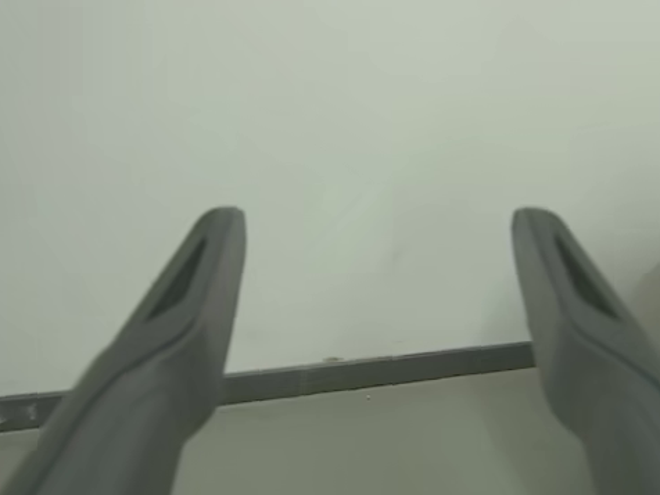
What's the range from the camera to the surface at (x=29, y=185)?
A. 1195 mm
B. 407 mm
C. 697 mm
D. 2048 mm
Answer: C.
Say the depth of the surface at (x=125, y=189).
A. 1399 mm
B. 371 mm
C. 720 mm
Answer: C.
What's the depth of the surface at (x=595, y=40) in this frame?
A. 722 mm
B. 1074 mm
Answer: A.
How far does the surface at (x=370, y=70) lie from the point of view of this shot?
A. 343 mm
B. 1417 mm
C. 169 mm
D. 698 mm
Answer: D.
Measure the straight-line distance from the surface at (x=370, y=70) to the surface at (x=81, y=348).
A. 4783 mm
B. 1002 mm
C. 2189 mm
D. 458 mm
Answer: D.
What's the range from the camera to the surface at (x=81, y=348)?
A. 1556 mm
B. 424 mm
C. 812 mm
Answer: C.
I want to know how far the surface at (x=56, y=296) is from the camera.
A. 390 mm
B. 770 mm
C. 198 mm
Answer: B.
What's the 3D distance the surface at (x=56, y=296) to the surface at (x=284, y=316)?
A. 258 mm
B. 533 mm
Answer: A.
